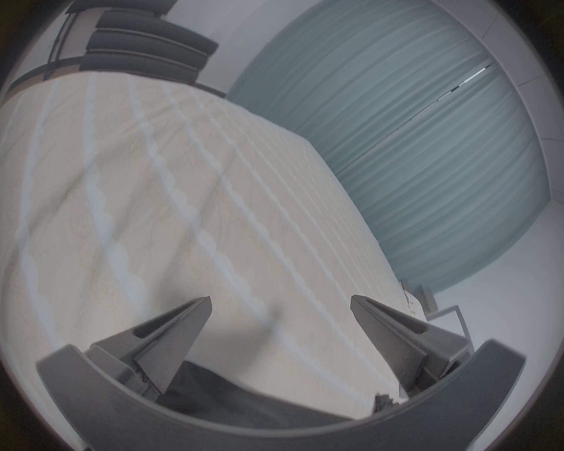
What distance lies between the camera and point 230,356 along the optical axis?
0.102 metres

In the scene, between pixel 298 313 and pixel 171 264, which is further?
pixel 298 313

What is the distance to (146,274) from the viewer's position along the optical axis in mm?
90

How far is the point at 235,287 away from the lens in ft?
0.462

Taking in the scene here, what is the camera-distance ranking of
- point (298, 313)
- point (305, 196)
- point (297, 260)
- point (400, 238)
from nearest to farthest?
point (298, 313) < point (297, 260) < point (305, 196) < point (400, 238)

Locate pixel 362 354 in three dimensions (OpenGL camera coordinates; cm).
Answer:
(16.4, -26.0, -22.7)

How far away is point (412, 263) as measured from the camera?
47.71 inches

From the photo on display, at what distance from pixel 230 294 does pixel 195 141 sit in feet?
0.738

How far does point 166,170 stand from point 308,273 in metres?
0.243

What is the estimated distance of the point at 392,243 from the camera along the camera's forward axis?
1.248 m

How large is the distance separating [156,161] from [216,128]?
175 millimetres

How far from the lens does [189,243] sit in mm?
129

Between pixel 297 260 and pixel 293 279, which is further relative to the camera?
pixel 297 260

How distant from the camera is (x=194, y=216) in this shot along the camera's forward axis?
14.6 centimetres

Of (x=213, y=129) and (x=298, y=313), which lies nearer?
(x=298, y=313)

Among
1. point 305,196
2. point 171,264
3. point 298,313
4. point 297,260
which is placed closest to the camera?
point 171,264

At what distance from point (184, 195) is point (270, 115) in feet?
5.579

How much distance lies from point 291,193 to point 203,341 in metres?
0.309

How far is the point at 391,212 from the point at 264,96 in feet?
5.827

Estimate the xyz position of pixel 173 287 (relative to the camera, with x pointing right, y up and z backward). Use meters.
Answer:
(-0.087, -0.049, -0.101)

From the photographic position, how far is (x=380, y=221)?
4.073 ft

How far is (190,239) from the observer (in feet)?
0.431

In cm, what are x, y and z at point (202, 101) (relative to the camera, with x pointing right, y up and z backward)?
(-19.2, 30.4, -28.1)
